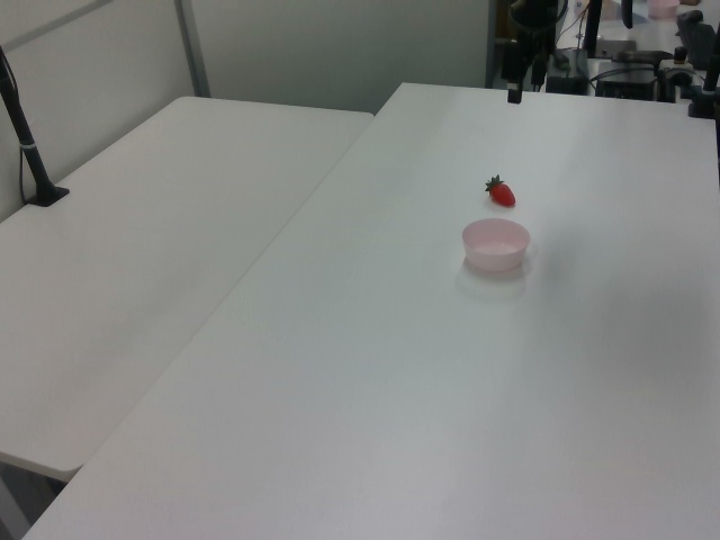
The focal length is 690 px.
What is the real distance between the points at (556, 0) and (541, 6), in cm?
2.8
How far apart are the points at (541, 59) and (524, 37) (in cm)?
10.1
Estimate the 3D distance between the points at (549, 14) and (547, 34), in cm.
9.6
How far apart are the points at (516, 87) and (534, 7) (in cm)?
12.0
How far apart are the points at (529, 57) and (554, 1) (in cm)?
8.7
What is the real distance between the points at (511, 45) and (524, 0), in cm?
7.2
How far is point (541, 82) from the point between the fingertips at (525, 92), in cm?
4.5
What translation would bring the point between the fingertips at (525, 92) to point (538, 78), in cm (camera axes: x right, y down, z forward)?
2.6, -3.0, 2.1
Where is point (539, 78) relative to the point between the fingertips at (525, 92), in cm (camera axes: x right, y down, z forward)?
2.8, -3.0, 2.0
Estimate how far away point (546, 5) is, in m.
1.03
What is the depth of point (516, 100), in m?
1.10
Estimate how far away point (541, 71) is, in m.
1.16
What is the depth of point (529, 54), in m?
1.08
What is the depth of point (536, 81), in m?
1.17
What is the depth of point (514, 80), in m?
1.06
